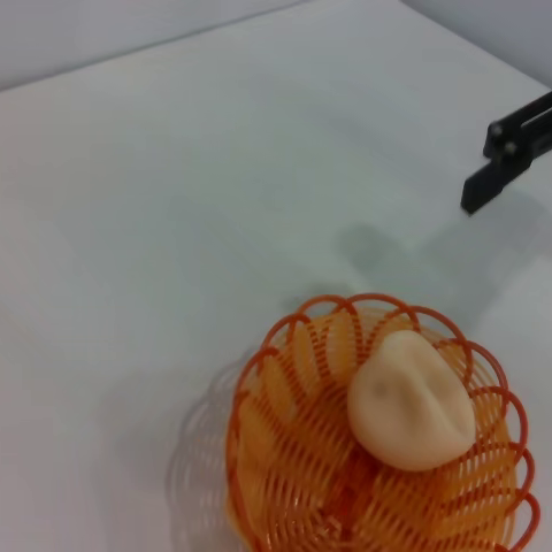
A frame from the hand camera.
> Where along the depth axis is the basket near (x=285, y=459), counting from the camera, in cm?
32.4 cm
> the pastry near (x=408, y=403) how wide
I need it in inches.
2.3 in
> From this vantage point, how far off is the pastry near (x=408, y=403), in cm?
32.2 cm
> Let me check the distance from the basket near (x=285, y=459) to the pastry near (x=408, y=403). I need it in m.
0.062 m
